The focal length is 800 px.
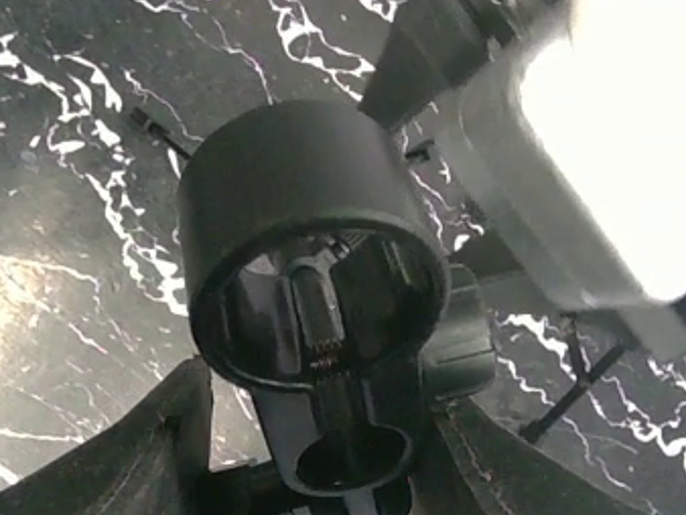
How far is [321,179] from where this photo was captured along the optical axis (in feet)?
0.341

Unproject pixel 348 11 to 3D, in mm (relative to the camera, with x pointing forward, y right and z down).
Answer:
(474, 3, -146)

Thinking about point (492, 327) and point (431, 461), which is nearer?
point (431, 461)

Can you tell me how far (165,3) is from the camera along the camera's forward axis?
416 millimetres

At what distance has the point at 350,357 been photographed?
0.125 meters

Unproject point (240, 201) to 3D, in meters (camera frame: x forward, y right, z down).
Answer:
(0.104, -0.013, -0.007)

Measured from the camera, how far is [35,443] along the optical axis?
0.391m

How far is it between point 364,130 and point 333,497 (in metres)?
0.062

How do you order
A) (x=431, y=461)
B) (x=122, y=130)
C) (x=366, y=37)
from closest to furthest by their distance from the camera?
(x=431, y=461), (x=122, y=130), (x=366, y=37)

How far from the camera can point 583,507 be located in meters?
0.081

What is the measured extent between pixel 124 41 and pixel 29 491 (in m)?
0.357

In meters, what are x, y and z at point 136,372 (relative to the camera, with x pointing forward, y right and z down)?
(0.417, -0.109, 0.061)

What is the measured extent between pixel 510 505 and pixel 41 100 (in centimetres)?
36.0

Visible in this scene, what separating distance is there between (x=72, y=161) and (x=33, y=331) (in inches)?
3.42

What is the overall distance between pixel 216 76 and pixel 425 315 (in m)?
0.342

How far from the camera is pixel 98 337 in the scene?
1.330 feet

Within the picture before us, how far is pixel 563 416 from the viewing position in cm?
58.9

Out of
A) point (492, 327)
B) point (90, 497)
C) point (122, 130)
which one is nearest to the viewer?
point (90, 497)

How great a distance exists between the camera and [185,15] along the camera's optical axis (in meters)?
0.421

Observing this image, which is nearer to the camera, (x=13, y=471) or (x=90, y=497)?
(x=90, y=497)

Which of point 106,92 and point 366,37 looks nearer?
point 106,92

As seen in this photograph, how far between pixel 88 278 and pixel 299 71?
0.168 metres

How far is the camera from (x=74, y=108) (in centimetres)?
39.3
